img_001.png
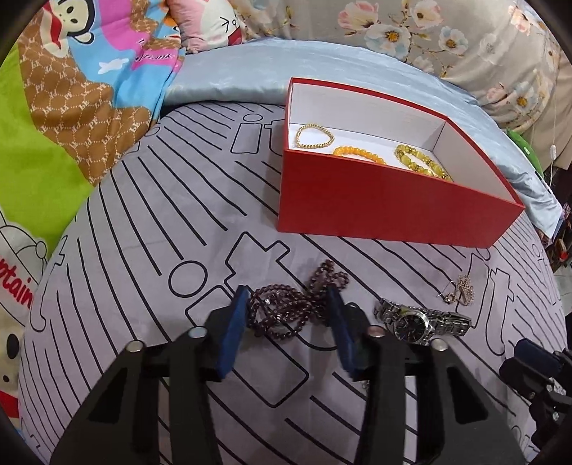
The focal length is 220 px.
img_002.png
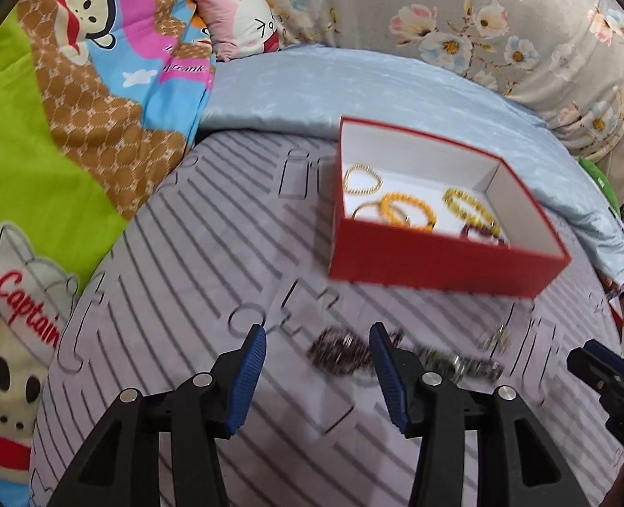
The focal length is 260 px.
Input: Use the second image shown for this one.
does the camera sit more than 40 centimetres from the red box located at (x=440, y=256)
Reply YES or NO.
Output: NO
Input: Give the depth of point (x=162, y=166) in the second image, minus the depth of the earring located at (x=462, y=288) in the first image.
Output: 16.3 centimetres
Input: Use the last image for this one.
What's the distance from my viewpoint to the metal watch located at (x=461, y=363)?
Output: 15.2 centimetres
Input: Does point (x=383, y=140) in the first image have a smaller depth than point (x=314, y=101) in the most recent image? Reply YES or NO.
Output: YES
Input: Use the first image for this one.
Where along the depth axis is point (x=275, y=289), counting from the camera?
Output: 12.4 centimetres
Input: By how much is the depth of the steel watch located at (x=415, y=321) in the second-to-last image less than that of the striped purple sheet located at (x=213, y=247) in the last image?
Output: 10.5 centimetres
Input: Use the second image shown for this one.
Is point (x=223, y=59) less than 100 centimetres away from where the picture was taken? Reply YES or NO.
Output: YES
